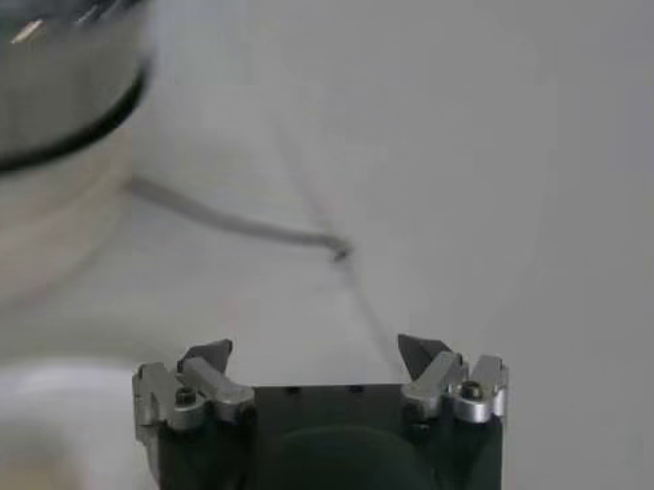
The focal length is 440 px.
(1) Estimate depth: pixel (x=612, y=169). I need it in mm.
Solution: The depth is 640 mm.
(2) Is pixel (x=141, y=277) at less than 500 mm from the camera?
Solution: yep
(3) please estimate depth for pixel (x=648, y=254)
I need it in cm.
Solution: 61.7 cm.
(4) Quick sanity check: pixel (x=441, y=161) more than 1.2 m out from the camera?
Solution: nope
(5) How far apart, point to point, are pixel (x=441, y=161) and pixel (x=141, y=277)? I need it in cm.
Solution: Around 42.5 cm, point to point.
